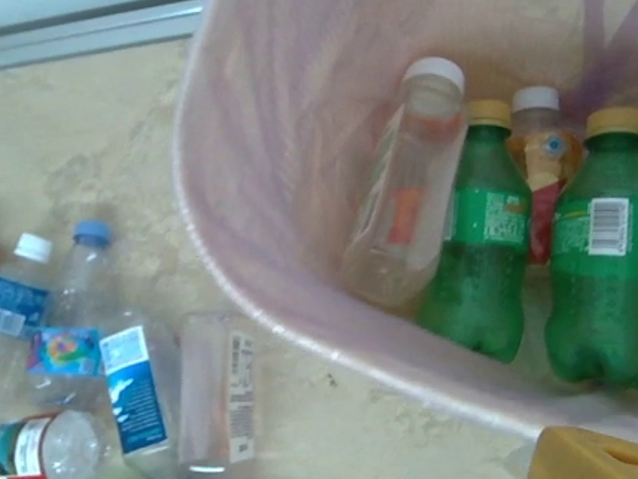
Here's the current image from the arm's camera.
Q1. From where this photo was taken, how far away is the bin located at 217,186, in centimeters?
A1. Approximately 20.1 cm

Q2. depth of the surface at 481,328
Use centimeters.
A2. Approximately 35.0 cm

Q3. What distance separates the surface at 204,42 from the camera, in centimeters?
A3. Approximately 20.1 cm

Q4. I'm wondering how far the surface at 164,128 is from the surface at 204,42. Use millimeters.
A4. Approximately 371 mm

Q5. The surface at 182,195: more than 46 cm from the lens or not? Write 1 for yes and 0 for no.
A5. 0

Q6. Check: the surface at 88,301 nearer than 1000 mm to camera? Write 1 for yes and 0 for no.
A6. 1

